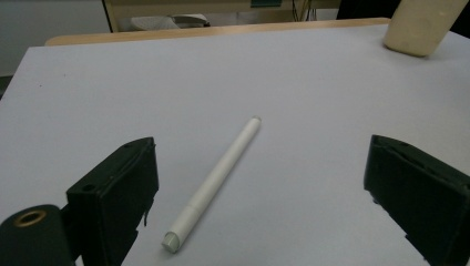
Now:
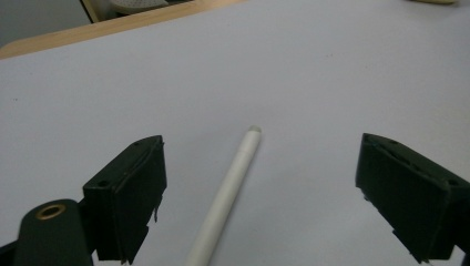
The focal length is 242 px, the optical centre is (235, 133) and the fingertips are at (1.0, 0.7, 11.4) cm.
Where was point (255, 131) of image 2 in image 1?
[257, 119]
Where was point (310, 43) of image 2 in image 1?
[308, 68]
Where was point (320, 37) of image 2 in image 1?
[316, 64]
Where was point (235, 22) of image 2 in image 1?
[247, 45]
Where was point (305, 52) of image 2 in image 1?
[303, 73]
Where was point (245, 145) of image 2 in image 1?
[248, 126]
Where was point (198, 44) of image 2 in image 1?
[216, 57]
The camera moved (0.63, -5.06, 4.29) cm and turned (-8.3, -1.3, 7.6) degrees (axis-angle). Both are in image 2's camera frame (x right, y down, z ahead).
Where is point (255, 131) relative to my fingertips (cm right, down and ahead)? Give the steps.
Same point in image 1: (257, 119)
Lens distortion: small
Without the rotation = (257, 119) rotated by (8.3, 1.3, -7.6) degrees = (259, 80)
Parallax in y = 80 − 131 = -51 px
Pixels from centre = 80 − 133 = -53 px
Depth = (focal length × move down − pixels from centre × move ahead) / parallax = (242 × (-5.06) − (-53) × 4.29) / (-51) = (-1224.52 − (-227.37)) / (-51) = -997.15 / (-51) = 19.6 cm
Right of the camera = (x − centre x) × depth / focal length = (255 − 235) × 19.6 / 242 = 1.6 cm
Down from the camera = (y − centre y) × depth / focal length = (131 − 133) × 19.6 / 242 = -0.2 cm
Offset = (right, down, depth) − fingertips = (1.6, -0.2, 19.6) − (1.0, 0.7, 11.4) = (0.6, -0.9, 8.2) cm
Between the fingers? no
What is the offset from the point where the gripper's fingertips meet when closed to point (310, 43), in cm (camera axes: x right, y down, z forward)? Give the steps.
Same point in image 1: (308, 68)
Lens distortion: small
Without the rotation = (308, 68) rotated by (8.3, 1.3, -7.6) degrees = (306, 18)
Parallax in y = 18 − 43 = -25 px
Pixels from centre = 18 − 133 = -115 px
Depth = (focal length × move down − pixels from centre × move ahead) / parallax = (242 × (-5.06) − (-115) × 4.29) / (-25) = (-1224.52 − (-493.35)) / (-25) = -731.17 / (-25) = 29.2 cm
Right of the camera ≈ 9.2 cm
Down from the camera ≈ -10.9 cm
Offset = (right, down, depth) − fingertips = (9.2, -10.9, 29.2) − (1.0, 0.7, 11.4) = (8.2, -11.6, 17.8) cm
Between the fingers? no
